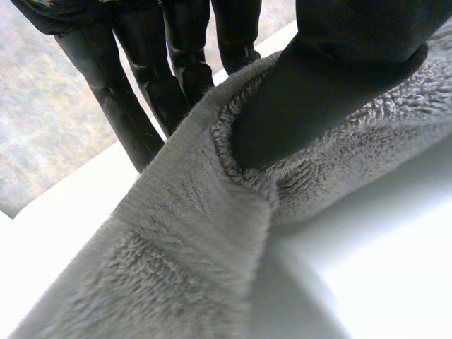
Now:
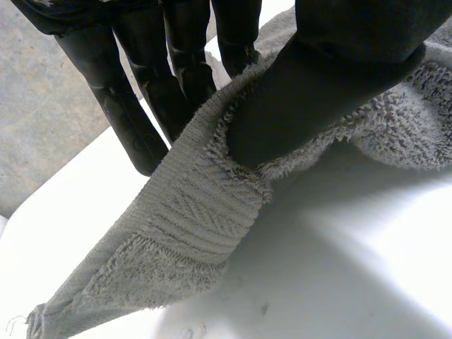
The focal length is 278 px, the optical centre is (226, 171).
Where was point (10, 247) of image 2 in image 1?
[14, 248]
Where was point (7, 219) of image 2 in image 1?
[11, 218]
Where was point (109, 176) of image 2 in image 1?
[110, 194]
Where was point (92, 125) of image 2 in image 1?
[100, 141]
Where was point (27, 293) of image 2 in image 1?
[27, 293]
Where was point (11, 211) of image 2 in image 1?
[16, 212]
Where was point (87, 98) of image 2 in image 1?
[98, 117]
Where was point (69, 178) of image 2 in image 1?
[74, 189]
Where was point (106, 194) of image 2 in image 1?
[106, 211]
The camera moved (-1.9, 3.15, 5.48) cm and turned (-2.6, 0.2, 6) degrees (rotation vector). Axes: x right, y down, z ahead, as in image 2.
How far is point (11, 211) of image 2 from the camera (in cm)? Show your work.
Match in image 1: (16, 212)
Lens distortion: small
Without the rotation = (16, 212) rotated by (2.6, -0.2, -6) degrees = (21, 221)
Disparity in x = 21 - 11 = 10 px
Pixels from centre = 21 - 226 = -205 px
Depth = (focal length * move right - pixels from centre * move ahead) / disparity = (278 * (-1.9) - (-205) * 5.48) / 10 = (-528.2 - (-1123.4)) / 10 = 595.2 / 10 = 59.5 cm
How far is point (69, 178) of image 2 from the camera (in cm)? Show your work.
Match in image 1: (74, 189)
Lens distortion: small
Without the rotation = (74, 189) rotated by (2.6, -0.2, -6) degrees = (75, 192)
Disparity in y = 192 - 178 = 14 px
Pixels from centre = 192 - 171 = 21 px
Depth = (focal length * move down - pixels from centre * move ahead) / disparity = (278 * 3.15 - 21 * 5.48) / 14 = (875.7 - 115.08) / 14 = 760.62 / 14 = 54.3 cm
